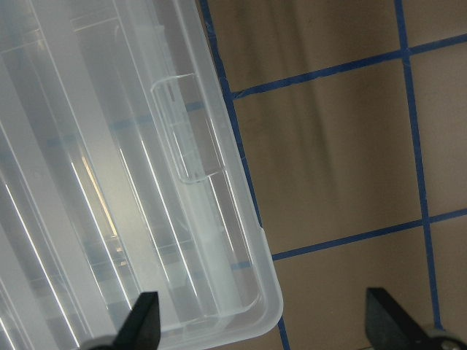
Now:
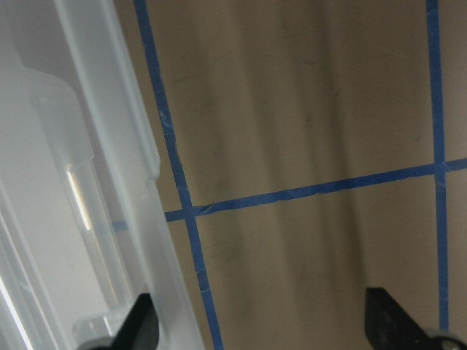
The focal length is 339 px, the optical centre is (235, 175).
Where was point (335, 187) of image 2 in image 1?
[332, 71]
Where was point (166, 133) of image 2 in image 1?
[210, 37]
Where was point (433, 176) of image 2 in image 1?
[400, 59]
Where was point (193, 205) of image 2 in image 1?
[231, 91]
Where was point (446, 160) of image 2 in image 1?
[408, 46]
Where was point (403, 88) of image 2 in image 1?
out of view
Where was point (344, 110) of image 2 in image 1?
[334, 13]
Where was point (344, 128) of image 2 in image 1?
[335, 26]
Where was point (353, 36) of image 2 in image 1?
out of view
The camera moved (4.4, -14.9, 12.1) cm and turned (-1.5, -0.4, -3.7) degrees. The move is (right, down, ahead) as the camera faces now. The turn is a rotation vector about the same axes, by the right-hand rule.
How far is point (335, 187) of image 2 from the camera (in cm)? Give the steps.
In image 1: (332, 71)
Lens distortion: small
With the camera's turn undone = (332, 71) rotated by (1.5, 0.4, 3.7) degrees = (342, 68)
Disparity in y = 68 - 187 = -119 px
Pixels from centre = 68 - 175 = -107 px
Depth = (focal length * move down - pixels from centre * move ahead) / disparity = (339 * (-14.9) - (-107) * 12.1) / (-119) = (-5051.1 - (-1294.7)) / (-119) = -3756.4 / (-119) = 31.6 cm
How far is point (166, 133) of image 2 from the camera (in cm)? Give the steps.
In image 1: (210, 37)
Lens distortion: small
With the camera's turn undone = (210, 37) rotated by (1.5, 0.4, 3.7) degrees = (221, 25)
Disparity in y = 25 - 133 = -108 px
Pixels from centre = 25 - 175 = -150 px
Depth = (focal length * move down - pixels from centre * move ahead) / disparity = (339 * (-14.9) - (-150) * 12.1) / (-108) = (-5051.1 - (-1815)) / (-108) = -3236.1 / (-108) = 30.0 cm
